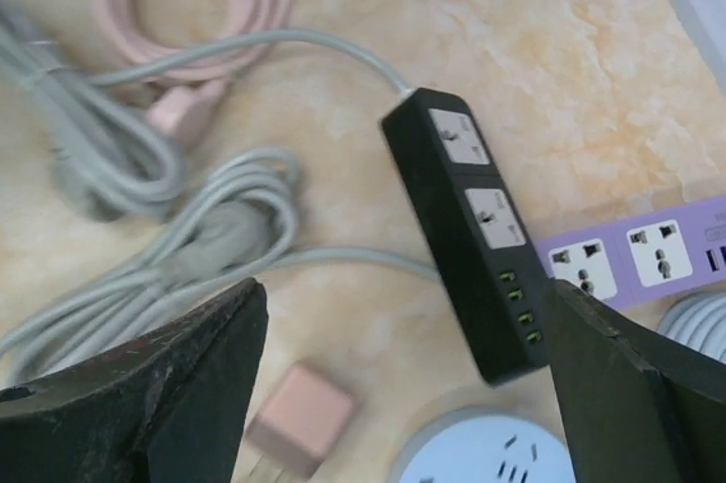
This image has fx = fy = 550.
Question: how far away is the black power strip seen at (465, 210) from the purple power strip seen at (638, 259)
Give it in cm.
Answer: About 11.5 cm.

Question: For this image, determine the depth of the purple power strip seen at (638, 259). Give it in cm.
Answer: 31.6 cm or so.

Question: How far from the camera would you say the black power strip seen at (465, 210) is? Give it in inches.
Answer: Close to 10.7 in.

